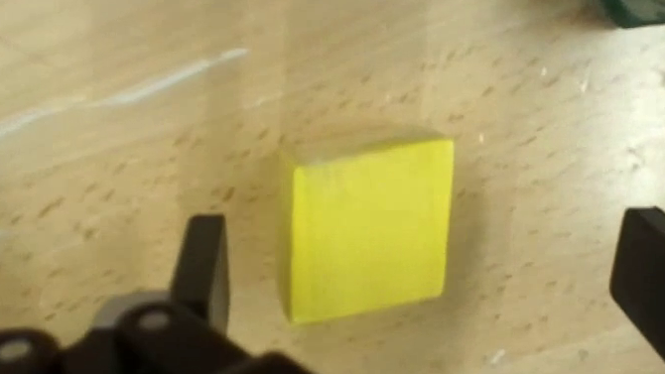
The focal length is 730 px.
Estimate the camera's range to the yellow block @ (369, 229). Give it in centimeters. About 17.3 centimeters from the camera.
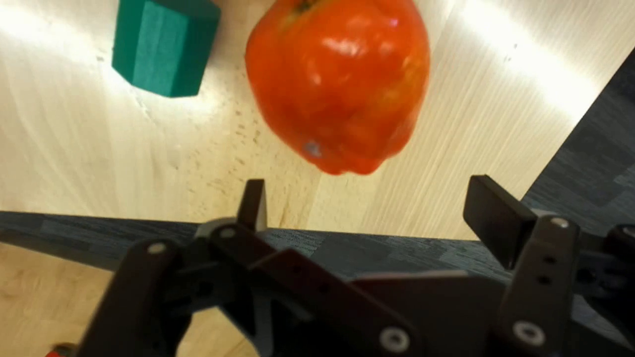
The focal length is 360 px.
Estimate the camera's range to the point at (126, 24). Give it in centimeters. About 16.1 centimeters from the camera.
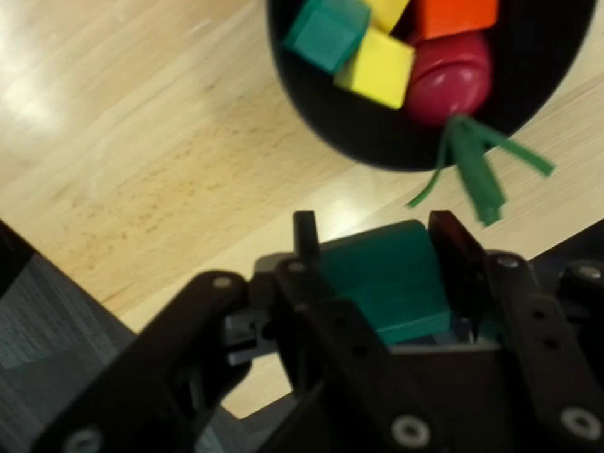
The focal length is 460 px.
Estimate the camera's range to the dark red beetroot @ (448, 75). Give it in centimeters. About 25.2 centimeters from the camera.
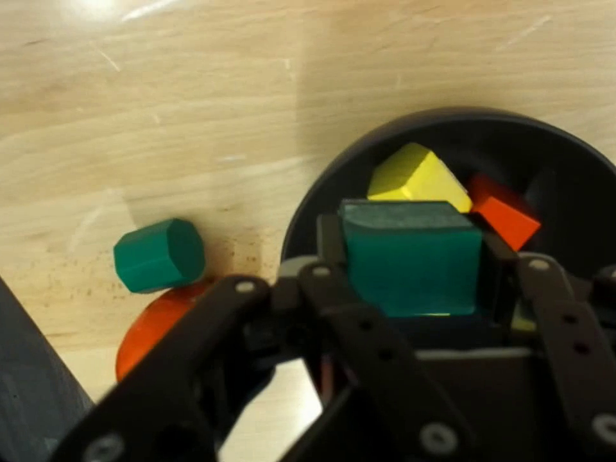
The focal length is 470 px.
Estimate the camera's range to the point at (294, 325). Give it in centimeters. About 11.3 centimeters from the camera.
